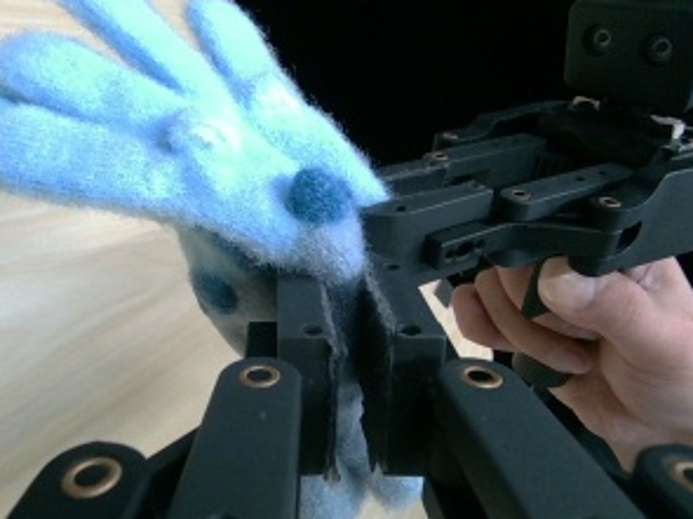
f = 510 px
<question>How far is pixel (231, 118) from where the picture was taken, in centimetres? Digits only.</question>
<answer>9.0</answer>
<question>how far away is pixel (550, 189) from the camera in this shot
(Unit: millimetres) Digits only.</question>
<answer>143</answer>
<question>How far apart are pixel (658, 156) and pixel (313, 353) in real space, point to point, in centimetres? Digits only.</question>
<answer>12.8</answer>
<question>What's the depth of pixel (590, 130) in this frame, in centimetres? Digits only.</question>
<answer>17.0</answer>
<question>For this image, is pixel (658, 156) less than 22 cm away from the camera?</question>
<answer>Yes</answer>
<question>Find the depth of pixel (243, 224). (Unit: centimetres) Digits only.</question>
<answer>8.7</answer>
